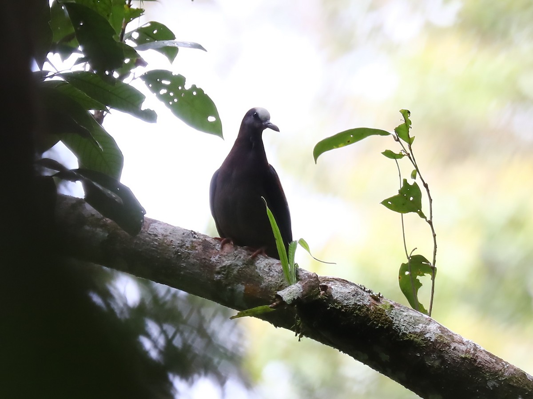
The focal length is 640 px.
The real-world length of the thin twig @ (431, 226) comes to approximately 248 mm.
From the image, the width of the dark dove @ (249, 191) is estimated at 134 mm.
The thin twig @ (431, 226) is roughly 5 mm across.
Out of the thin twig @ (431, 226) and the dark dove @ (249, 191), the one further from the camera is the dark dove.
